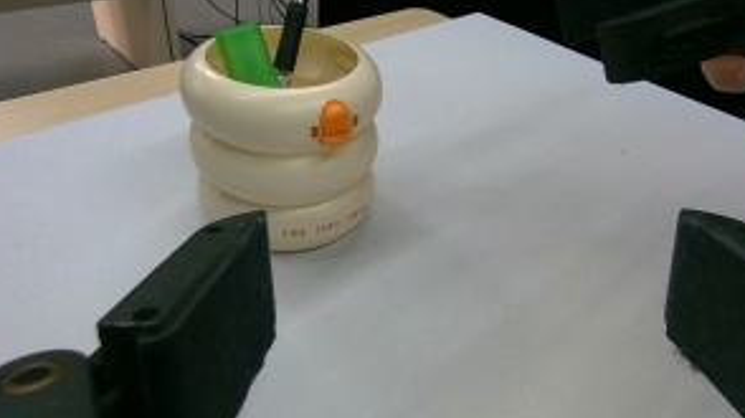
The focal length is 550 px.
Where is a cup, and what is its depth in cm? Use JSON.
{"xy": [285, 140], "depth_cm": 25.8}
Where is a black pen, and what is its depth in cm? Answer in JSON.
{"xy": [292, 24], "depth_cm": 29.5}
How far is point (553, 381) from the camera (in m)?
0.262
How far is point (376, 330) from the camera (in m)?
0.274
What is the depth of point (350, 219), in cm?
31.1
